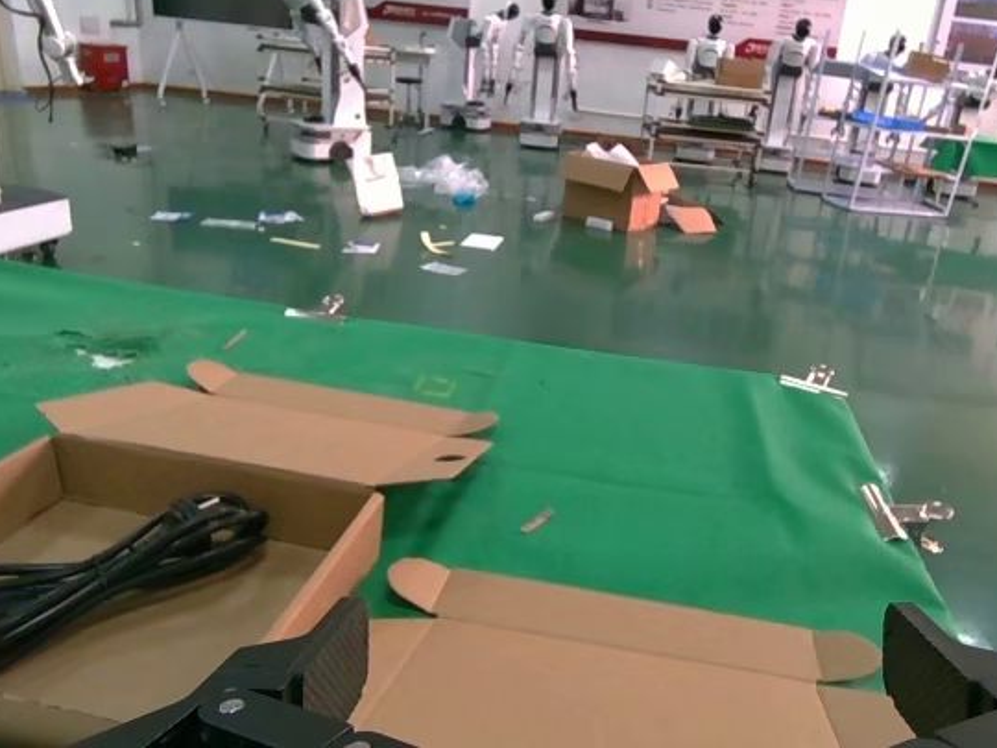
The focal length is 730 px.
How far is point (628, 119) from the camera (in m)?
6.964
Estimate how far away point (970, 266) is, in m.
4.674
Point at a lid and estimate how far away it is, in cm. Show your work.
Position in the image: (163, 416)
Opposite edges: (61, 400), (463, 469)
Size in pixels = √((463 - 61)² + (469 - 400)²) = 408 px
Physical size ≈ 32.0 cm
Depth = focal length × physical size / size in pixels = 730 × 32.0 / 408 = 57.3 cm
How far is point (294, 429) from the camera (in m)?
0.599
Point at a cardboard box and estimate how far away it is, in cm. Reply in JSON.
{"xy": [519, 663], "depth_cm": 41.8}
